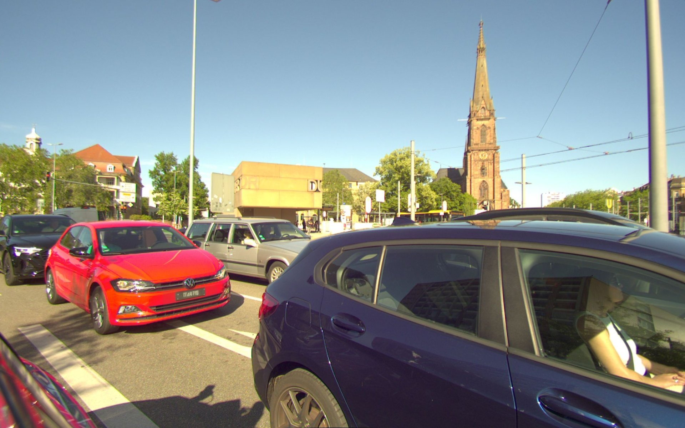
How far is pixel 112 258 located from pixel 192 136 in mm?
13053

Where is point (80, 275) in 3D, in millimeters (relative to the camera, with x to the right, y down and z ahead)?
(-3518, 843, 4878)

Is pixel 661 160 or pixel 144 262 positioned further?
pixel 661 160

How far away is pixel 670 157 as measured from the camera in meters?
6.63

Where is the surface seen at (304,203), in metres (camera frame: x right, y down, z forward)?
(-3.65, -1.08, 40.29)

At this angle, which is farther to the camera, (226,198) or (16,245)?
(226,198)

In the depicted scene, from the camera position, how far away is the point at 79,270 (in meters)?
4.93

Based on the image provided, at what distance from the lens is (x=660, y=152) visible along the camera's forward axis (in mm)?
6630

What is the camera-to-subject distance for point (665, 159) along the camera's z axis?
21.7ft

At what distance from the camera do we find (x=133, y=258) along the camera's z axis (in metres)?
4.80

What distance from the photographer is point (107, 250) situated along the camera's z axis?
5900 millimetres

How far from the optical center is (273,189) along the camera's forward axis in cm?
3895

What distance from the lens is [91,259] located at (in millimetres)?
4904

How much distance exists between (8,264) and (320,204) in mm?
33573

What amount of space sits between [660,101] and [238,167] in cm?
3800

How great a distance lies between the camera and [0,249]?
8150 millimetres

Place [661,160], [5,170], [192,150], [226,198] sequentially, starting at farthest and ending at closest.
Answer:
[5,170], [192,150], [226,198], [661,160]

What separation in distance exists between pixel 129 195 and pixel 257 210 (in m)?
17.2

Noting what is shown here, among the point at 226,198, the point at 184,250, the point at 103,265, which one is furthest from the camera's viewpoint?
the point at 226,198

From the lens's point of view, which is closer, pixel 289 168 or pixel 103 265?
pixel 103 265

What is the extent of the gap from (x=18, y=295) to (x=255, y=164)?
3207cm

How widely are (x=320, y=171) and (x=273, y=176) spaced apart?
550cm

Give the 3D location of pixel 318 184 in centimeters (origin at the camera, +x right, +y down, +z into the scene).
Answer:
(-216, -319, 4096)
